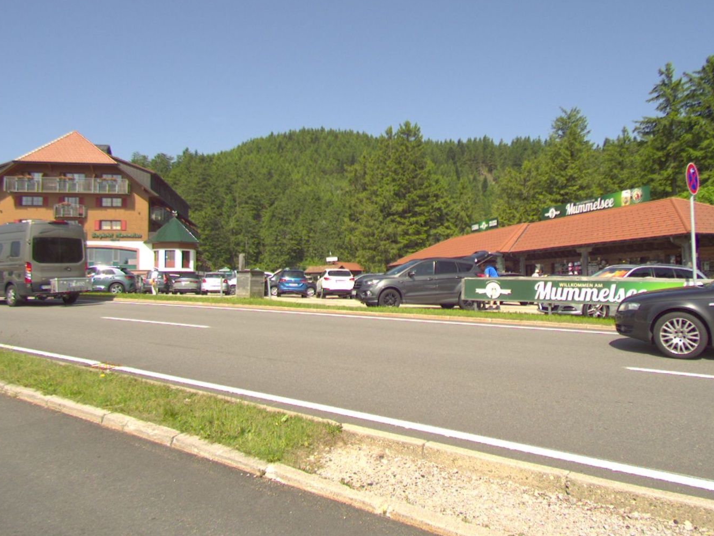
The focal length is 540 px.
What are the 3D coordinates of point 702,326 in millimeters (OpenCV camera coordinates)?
(4633, 768, 7068)

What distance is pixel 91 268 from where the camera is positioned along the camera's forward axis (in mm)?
17902

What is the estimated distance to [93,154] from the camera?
223 feet

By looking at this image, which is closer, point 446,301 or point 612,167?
point 446,301

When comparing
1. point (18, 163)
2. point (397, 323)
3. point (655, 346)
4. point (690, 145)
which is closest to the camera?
point (655, 346)

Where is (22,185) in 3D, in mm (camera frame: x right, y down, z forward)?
(-41733, -10102, 67918)

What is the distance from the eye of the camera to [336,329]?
10792 millimetres

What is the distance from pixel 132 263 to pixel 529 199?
2101 inches

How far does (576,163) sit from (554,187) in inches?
150

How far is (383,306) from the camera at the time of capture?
16.3 m

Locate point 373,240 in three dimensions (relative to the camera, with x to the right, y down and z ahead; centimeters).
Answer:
(208, -328, 6435)

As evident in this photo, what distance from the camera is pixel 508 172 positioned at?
235ft

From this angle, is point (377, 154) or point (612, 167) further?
point (612, 167)

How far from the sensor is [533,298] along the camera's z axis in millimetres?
12110

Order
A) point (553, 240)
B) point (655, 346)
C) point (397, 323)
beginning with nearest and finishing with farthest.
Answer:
point (655, 346), point (397, 323), point (553, 240)

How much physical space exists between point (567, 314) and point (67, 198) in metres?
70.1

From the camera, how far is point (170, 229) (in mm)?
69754

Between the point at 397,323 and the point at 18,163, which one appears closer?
the point at 397,323

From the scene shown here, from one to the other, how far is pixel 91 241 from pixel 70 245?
2.23 ft

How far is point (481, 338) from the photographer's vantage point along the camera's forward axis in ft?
30.6

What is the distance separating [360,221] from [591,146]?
3039 centimetres

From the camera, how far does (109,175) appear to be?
69042mm

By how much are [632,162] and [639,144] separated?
37.4ft
